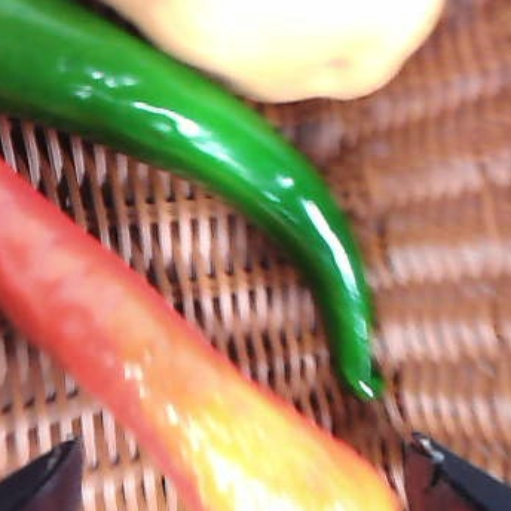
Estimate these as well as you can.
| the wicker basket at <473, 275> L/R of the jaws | right |
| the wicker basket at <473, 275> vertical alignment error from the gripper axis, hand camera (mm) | up 22 |
